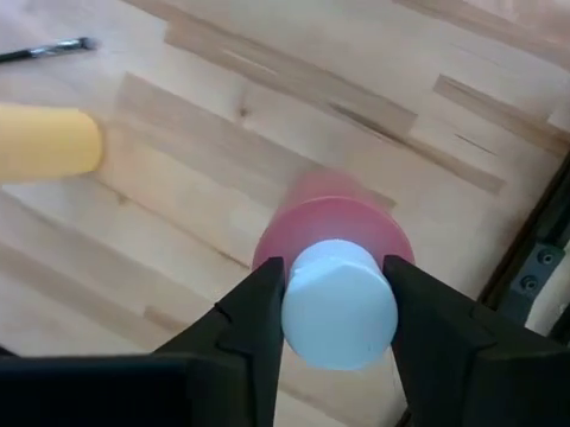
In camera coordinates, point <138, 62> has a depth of 283 millimeters.
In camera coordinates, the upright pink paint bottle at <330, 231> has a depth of 110 millimeters.
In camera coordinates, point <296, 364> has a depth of 305 millimeters.
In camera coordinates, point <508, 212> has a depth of 250 millimeters.
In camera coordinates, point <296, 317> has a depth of 88 millimeters.
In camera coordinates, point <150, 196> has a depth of 303 millimeters.
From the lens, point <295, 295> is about 88 millimeters away.
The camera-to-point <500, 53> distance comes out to 233 millimeters.
